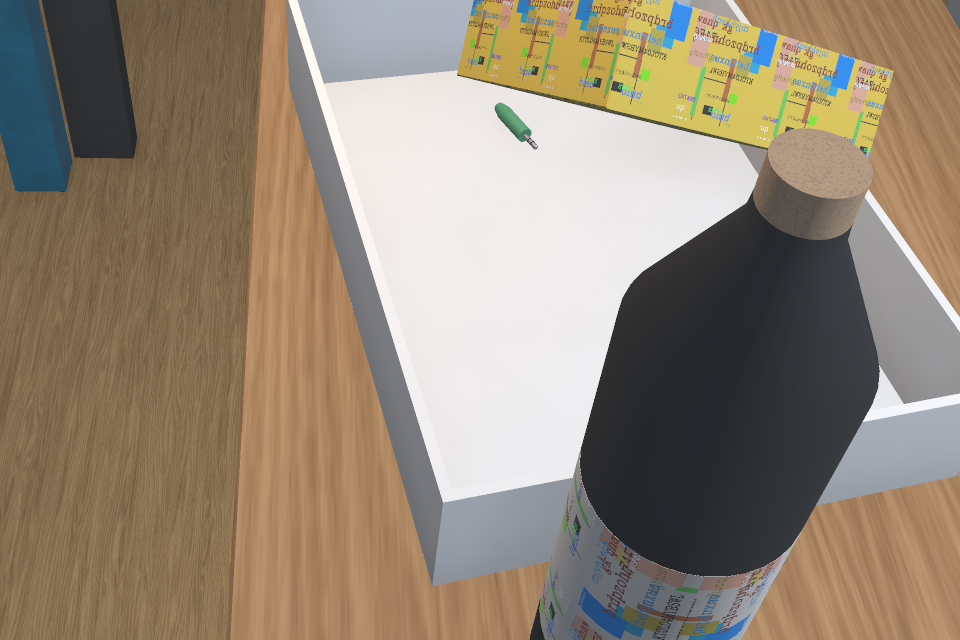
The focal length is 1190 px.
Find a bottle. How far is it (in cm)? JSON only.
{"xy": [719, 411], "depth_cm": 36.4}
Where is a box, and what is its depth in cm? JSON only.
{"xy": [673, 68], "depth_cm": 61.2}
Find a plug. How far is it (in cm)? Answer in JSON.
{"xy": [514, 124], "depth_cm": 80.6}
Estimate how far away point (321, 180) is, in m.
0.74
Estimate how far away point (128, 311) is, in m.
1.90
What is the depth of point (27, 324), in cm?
186.3
